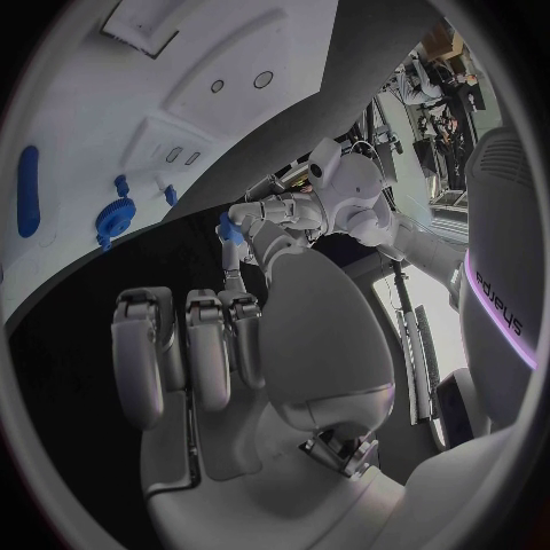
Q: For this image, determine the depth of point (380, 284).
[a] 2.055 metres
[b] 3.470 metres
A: [a]
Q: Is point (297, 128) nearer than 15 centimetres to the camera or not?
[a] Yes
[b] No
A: [b]
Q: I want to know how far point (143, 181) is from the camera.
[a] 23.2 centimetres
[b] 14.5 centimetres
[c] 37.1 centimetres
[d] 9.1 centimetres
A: [b]
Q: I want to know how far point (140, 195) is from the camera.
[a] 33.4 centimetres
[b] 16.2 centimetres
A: [b]
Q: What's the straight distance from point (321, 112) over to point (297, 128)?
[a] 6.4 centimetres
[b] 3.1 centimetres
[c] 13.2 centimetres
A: [a]
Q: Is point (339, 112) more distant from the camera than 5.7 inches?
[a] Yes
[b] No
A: [a]
